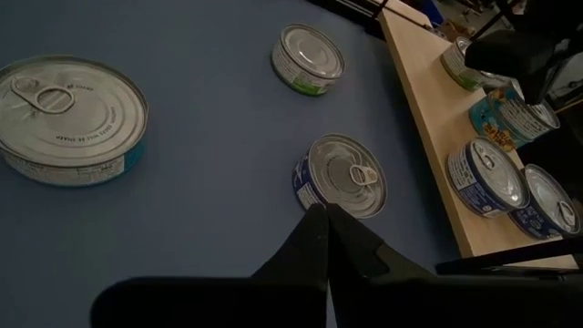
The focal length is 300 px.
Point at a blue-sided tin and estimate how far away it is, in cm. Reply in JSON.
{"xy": [343, 176], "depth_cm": 26.5}
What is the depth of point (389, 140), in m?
0.376
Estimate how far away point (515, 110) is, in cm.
35.7
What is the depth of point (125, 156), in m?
0.189
